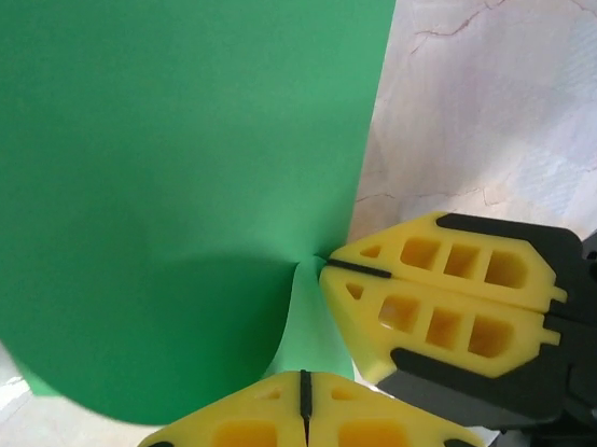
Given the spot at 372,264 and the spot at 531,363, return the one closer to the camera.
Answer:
The spot at 531,363.
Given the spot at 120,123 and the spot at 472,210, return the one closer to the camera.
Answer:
The spot at 120,123.
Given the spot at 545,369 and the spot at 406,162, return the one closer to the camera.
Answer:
The spot at 545,369.
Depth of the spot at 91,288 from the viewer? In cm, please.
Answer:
8.6 cm.
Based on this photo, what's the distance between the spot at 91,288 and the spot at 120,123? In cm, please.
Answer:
3.4 cm.
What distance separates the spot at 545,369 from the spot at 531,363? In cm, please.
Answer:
0.3 cm.
